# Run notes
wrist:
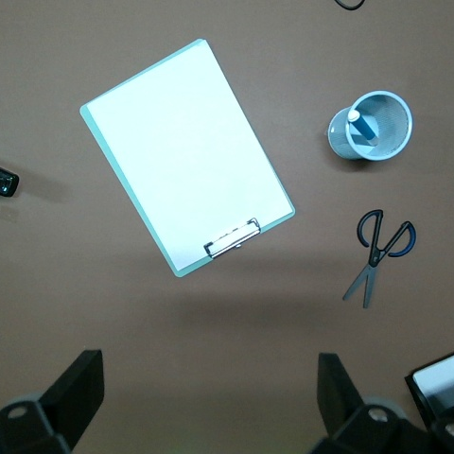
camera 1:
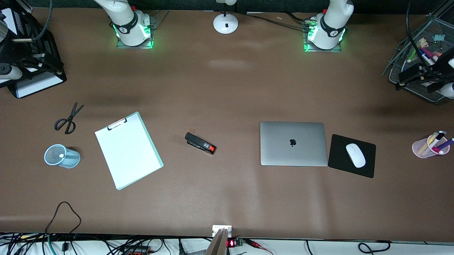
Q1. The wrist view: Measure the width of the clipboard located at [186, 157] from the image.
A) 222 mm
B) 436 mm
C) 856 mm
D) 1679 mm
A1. A) 222 mm

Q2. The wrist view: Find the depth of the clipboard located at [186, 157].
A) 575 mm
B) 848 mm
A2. A) 575 mm

